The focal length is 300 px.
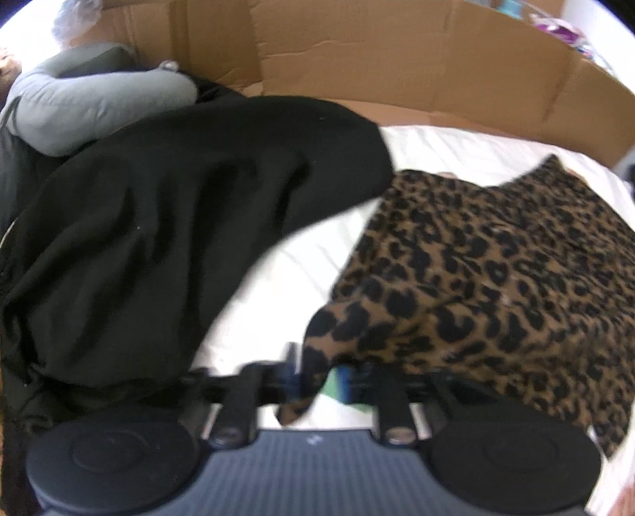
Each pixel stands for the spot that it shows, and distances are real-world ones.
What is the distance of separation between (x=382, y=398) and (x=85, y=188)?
274 mm

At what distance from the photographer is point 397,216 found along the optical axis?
0.888ft

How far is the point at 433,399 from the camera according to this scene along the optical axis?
0.245ft

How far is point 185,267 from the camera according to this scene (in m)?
0.221

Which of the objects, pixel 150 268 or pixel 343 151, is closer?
pixel 150 268

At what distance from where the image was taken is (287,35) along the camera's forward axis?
293 mm

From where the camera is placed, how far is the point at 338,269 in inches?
10.08

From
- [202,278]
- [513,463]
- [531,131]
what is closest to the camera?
[513,463]

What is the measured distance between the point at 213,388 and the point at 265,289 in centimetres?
17.2

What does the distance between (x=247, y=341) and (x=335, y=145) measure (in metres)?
0.215

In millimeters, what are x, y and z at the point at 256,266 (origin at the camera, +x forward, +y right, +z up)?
(259, -54, 6)

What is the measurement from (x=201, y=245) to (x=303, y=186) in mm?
112

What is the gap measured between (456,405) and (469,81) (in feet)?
1.586

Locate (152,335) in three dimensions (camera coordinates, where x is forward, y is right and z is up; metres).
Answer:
(0.192, -0.123, -0.046)

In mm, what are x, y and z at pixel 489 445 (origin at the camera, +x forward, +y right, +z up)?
(49, 39, -39)

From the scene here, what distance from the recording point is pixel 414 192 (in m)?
0.286

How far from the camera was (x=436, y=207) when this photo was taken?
0.274 m

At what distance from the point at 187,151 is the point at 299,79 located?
22.9 cm

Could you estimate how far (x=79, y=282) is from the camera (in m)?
0.168

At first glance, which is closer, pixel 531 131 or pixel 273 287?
pixel 273 287

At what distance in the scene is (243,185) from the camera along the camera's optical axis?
0.858 ft

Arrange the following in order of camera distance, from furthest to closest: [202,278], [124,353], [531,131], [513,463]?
[531,131] > [202,278] > [124,353] > [513,463]

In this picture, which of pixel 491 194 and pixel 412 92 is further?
pixel 412 92
